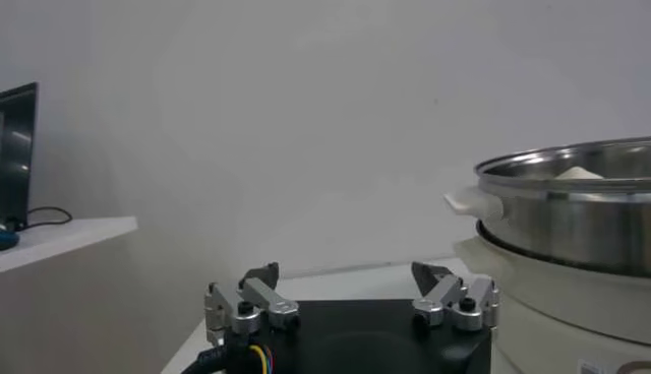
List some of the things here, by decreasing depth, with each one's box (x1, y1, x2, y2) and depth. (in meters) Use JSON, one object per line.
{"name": "black monitor", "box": [0, 83, 38, 231], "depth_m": 0.600}
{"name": "white food piece", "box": [555, 167, 604, 180], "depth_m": 0.397}
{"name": "dark blue computer mouse", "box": [0, 230, 19, 251], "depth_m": 0.379}
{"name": "white electric cooker", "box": [455, 237, 651, 374], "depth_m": 0.298}
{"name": "silver metal steamer pot", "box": [446, 137, 651, 277], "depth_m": 0.252}

